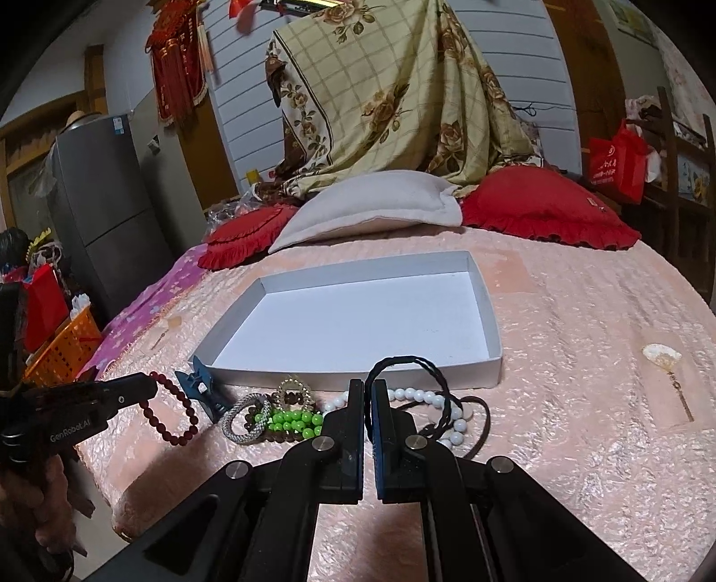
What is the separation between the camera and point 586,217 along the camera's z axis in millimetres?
344

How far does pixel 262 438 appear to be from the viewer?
0.217 m

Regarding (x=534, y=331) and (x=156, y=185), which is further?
(x=156, y=185)

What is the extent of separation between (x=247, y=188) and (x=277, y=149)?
0.955ft

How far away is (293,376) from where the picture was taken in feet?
0.776

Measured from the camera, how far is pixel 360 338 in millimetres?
301

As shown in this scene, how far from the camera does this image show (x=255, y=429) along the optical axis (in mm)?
216

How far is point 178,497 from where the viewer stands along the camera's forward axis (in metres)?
0.170

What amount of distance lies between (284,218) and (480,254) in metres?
0.495

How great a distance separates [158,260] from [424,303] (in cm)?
168.0

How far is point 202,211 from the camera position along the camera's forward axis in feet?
4.805

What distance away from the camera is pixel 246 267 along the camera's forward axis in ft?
2.021

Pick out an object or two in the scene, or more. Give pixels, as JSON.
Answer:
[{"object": "black braided cord", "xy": [403, 364]}]

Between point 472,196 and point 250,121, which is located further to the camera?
point 250,121

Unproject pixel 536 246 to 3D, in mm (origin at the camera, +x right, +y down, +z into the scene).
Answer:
(294, -119, 384)

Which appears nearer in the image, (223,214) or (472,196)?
(472,196)

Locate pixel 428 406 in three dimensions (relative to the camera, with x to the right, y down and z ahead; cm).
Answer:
(5.5, 7.1, 20.9)

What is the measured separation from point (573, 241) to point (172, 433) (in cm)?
64.4
